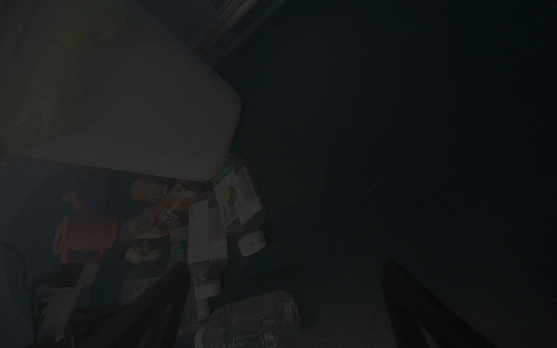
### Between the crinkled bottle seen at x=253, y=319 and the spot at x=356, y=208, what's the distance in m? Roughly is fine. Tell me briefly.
About 0.17 m apart.

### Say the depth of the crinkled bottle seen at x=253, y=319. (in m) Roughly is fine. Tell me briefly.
About 0.23 m.

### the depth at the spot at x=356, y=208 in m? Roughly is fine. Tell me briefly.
Around 0.25 m.

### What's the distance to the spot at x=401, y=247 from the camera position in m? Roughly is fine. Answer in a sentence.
It's about 0.21 m away.

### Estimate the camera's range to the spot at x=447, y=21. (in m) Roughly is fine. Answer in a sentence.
I'd estimate 0.24 m.

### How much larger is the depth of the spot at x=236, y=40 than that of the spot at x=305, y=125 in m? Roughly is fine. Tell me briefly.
Roughly 0.17 m farther from the camera.

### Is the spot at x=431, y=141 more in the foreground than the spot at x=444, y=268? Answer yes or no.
no

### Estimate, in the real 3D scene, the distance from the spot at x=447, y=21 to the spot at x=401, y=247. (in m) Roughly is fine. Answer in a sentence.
It's about 0.26 m.

